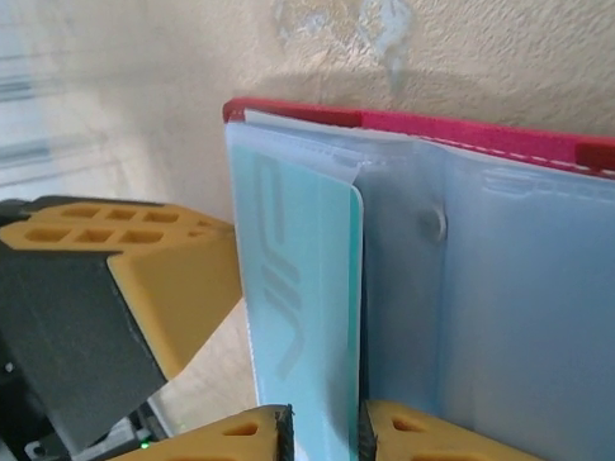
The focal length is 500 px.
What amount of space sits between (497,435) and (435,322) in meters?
0.019

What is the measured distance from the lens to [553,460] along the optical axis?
6.6 cm

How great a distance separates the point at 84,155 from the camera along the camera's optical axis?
376mm

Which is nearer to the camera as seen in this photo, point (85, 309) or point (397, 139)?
point (397, 139)

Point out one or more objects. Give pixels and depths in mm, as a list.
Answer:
- table (529, 20): 63 mm
- open holder (580, 326): 59 mm
- teal card (302, 288): 99 mm

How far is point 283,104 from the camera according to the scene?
11.6cm

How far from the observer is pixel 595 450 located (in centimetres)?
6.0

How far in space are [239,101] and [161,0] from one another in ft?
0.186

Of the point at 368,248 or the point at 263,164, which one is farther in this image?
the point at 263,164

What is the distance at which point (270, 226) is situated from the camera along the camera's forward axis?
10.7 cm

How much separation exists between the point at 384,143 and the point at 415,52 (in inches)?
0.61

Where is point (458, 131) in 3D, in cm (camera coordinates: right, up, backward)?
(2.2, 1.5, -7.4)

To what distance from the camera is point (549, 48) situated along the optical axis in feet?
0.202

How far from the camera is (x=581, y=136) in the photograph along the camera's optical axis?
6.0 centimetres

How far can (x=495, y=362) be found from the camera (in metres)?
0.071

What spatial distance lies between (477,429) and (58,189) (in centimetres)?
61.4

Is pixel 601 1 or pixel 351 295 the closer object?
pixel 601 1

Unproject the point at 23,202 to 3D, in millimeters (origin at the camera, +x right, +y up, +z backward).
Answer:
(-89, 9, -159)
